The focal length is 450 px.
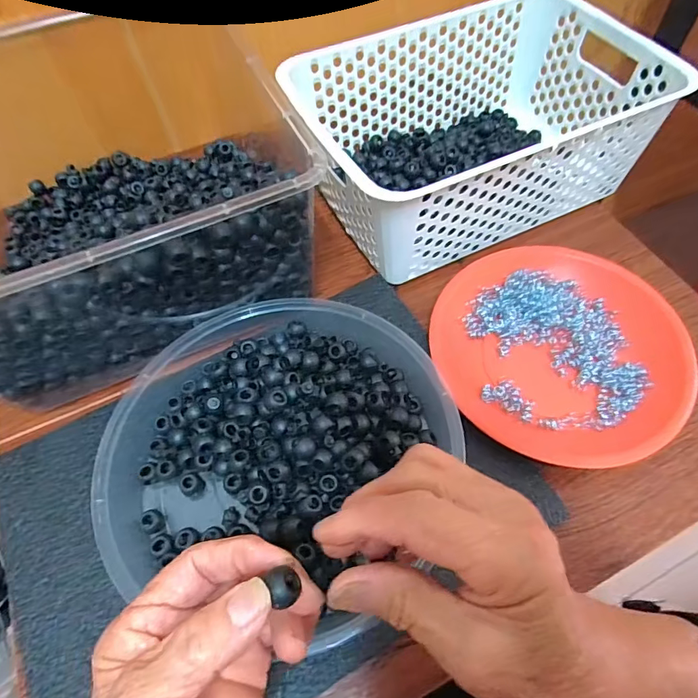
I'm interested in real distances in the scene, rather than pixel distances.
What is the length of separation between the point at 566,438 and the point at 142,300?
31.5 cm

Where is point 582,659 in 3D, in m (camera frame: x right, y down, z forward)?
(0.083, 0.111, 0.149)

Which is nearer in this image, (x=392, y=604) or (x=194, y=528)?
(x=392, y=604)

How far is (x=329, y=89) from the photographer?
1.428 ft

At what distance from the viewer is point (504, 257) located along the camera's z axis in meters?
0.399

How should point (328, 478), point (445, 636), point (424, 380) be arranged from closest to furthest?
point (445, 636)
point (328, 478)
point (424, 380)

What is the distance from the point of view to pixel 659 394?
1.045ft

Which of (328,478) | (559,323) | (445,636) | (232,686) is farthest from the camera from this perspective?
(559,323)

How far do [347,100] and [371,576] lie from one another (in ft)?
1.423

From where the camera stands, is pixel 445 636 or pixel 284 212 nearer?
pixel 445 636

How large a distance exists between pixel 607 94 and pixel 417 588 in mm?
488

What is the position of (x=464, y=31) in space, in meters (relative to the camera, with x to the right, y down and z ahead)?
(0.115, -0.310, 0.450)

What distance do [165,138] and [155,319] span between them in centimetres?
28.9

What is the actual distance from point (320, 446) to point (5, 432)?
261mm

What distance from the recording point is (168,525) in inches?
11.84

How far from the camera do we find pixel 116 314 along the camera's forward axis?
312 millimetres

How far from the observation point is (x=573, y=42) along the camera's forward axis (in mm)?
449

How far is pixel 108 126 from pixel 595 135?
1.569 feet

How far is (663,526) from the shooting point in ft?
0.963

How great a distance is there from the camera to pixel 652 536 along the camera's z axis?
0.949ft

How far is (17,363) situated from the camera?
1.021ft

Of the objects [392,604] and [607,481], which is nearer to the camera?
[392,604]

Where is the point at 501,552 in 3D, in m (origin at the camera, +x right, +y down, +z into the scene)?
(0.052, 0.069, 0.146)
